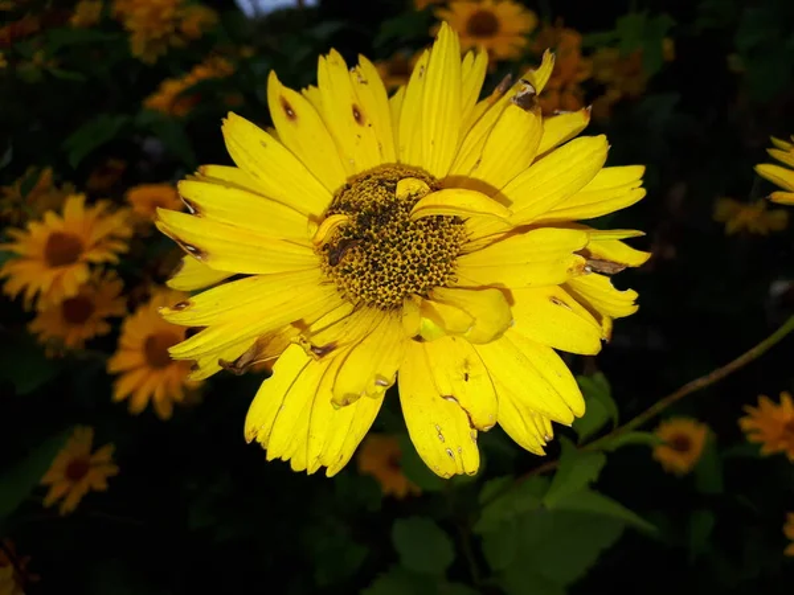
From the lens, the spot at pixel column 311, row 422 is about 5.8 inches away.
The estimated distance from the yellow disc florets at column 389, row 239 to the yellow petal at column 233, row 246 is 0.9 inches.
Seen from the camera, the large yellow flower at column 404, row 259 lies at a depth of 6.1 inches.
Measured from the camera, the yellow petal at column 233, row 246 is 6.1 inches away.
Measured from the camera, the spot at pixel column 572, row 122 is 5.9 inches away.
The distance from the camera to the yellow disc florets is 6.1 inches.
Looking through the camera, the spot at pixel column 352, row 253 is about 6.1 inches away.
The spot at pixel column 592, row 341 is at a depth of 5.5 inches.
